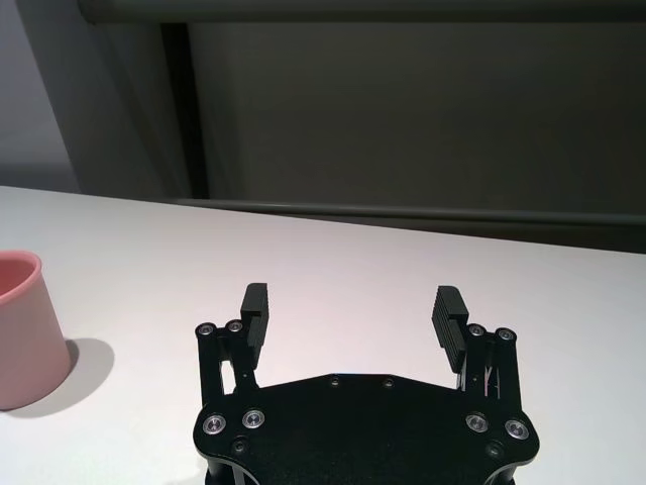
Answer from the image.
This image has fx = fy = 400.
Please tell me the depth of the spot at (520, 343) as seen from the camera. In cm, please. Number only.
30.3
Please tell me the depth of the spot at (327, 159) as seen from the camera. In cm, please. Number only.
92.9
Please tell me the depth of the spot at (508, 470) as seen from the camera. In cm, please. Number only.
9.9
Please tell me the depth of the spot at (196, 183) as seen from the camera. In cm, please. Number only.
103.8
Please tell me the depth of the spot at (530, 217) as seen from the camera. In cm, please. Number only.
75.3
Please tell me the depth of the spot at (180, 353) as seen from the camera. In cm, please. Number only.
29.4
